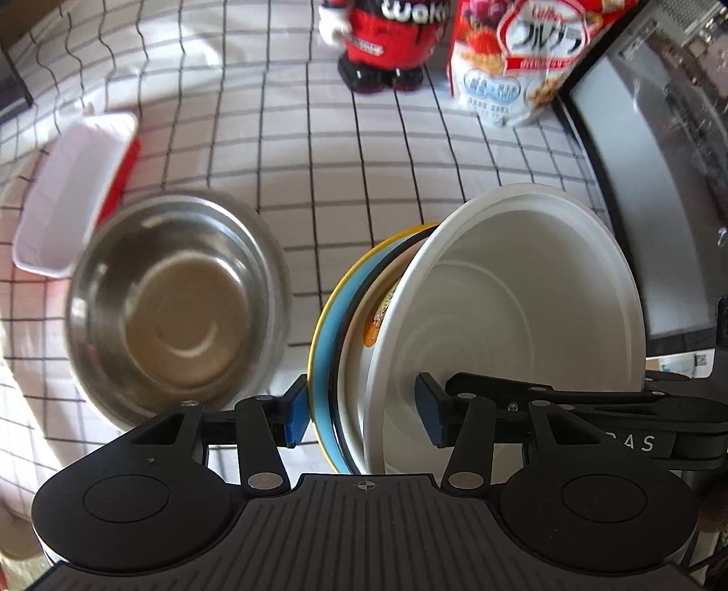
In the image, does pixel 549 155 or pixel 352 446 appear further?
pixel 549 155

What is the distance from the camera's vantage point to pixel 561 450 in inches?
2.51

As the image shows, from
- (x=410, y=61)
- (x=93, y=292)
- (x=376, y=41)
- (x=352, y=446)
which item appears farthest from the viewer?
(x=410, y=61)

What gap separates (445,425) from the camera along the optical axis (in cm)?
10.3

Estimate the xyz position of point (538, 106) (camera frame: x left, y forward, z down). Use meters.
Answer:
(-0.200, 0.311, -0.223)

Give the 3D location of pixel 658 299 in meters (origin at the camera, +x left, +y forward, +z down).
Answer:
(-0.307, 0.258, 0.001)

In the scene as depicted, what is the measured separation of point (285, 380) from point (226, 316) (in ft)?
0.228

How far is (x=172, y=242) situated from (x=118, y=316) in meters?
0.077

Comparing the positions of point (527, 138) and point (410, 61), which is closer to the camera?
point (410, 61)

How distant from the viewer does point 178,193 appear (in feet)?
0.706

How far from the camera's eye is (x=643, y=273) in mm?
277

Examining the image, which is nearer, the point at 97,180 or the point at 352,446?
the point at 352,446

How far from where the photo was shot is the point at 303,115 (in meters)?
0.303

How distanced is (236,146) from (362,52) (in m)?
0.154

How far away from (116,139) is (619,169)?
1.865ft

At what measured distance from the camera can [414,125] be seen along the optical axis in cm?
30.9

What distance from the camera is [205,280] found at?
25.8 centimetres

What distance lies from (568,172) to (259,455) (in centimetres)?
39.8

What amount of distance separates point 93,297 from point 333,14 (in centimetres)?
30.5

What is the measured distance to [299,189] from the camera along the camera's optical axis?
0.948ft

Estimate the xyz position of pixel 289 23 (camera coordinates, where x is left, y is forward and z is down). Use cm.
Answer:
(8.4, 27.6, -30.1)

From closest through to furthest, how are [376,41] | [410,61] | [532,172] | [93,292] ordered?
[93,292] → [376,41] → [410,61] → [532,172]

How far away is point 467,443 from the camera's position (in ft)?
0.242
